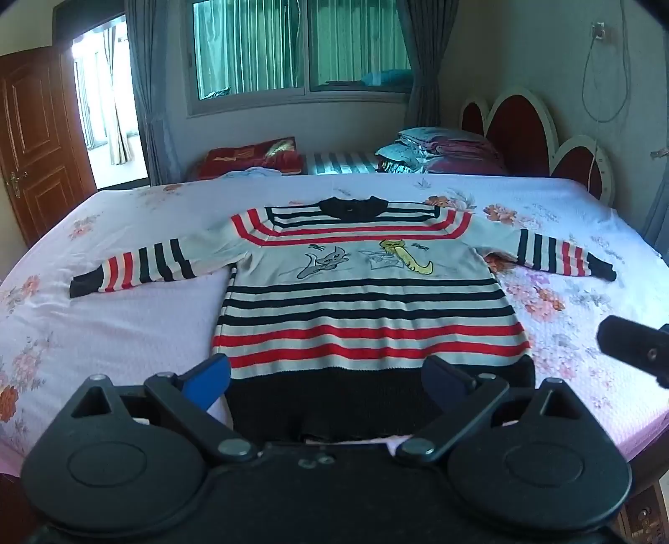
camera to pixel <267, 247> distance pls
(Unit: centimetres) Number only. 56.8
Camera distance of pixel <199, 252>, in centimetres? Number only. 56.6
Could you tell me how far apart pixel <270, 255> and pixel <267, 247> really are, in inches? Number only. 1.2
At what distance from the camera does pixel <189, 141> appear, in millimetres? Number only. 1930
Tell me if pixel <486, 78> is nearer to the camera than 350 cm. Yep
